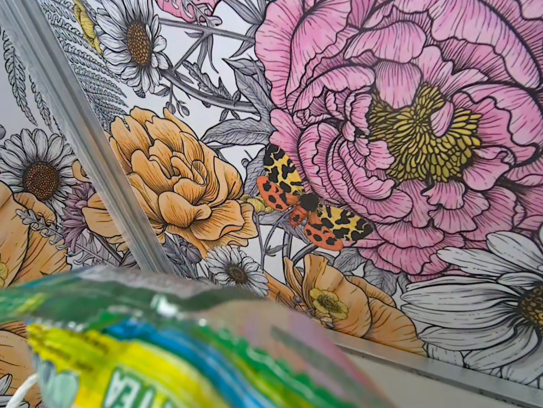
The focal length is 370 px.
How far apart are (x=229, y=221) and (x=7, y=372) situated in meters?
0.390

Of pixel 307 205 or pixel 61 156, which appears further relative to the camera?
pixel 61 156

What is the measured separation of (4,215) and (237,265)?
0.352m

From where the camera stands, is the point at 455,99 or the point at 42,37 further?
the point at 42,37

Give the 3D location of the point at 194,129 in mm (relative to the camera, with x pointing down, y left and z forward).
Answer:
(-90, 105, 488)

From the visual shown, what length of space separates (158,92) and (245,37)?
0.157 m

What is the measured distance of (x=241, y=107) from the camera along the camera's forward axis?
17.06 inches

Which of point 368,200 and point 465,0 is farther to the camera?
point 368,200

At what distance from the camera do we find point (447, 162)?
35.7 centimetres

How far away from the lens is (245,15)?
0.373 metres

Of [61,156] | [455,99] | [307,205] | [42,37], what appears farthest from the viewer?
[61,156]

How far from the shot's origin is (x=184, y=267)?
2.342 ft

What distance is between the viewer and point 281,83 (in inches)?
15.53

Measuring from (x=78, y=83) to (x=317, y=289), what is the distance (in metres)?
0.462

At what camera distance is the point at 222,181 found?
51.7cm

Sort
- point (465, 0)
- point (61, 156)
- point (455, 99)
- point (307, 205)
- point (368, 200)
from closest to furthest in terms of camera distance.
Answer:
1. point (465, 0)
2. point (455, 99)
3. point (368, 200)
4. point (307, 205)
5. point (61, 156)

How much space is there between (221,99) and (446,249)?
297 millimetres

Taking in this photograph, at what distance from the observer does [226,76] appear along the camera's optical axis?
42.1 centimetres

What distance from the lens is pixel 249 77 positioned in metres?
0.408

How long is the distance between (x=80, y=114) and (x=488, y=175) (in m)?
0.545

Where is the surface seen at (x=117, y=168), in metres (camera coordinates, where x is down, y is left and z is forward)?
(-0.055, 0.265, 0.612)

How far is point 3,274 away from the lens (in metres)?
0.487

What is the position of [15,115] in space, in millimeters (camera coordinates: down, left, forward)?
(-115, 361, 497)
